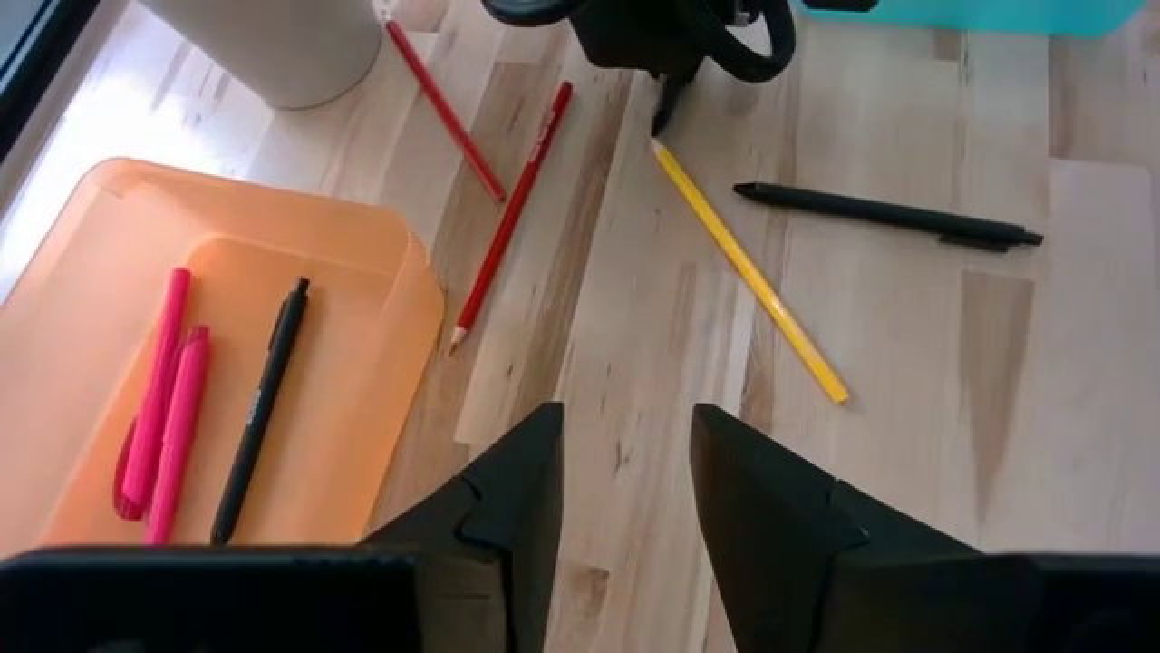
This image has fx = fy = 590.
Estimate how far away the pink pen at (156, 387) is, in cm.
31.6
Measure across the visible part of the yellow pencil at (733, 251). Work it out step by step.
Actual span ≈ 17.0 cm
Edges: (653, 142), (845, 402)
Span in the image = √((845 − 653)² + (402 − 142)²) = 323 px
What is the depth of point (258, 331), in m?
0.32
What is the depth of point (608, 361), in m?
0.29
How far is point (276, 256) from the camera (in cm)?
33.6
